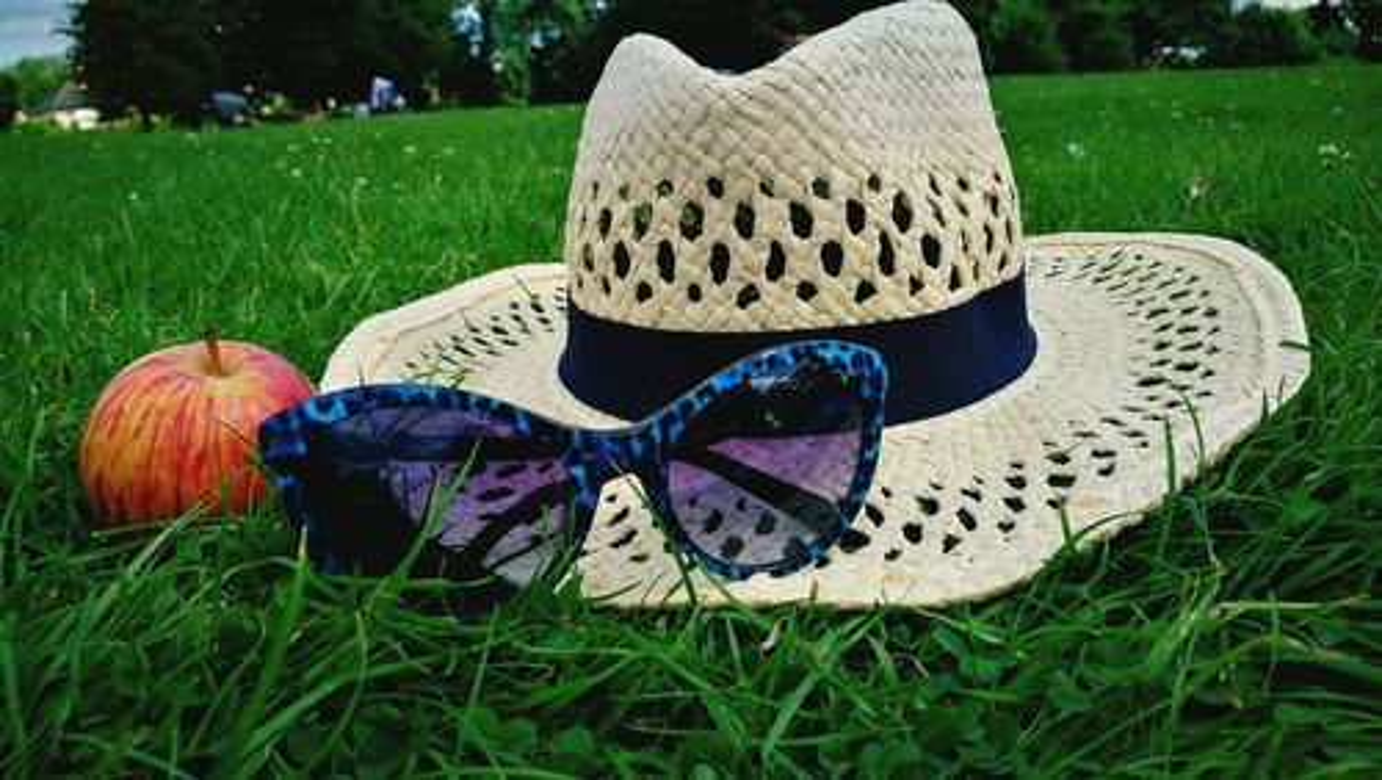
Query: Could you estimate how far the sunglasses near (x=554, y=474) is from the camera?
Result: Roughly 347 mm
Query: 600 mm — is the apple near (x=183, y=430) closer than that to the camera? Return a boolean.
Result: True
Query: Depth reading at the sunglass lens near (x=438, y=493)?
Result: Roughly 345 mm
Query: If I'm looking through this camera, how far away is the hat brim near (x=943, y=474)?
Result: Roughly 370 mm
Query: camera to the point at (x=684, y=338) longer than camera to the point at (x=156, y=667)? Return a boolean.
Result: True
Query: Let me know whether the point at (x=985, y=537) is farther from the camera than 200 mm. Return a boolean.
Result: True
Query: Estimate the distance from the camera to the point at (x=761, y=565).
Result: Roughly 352 mm
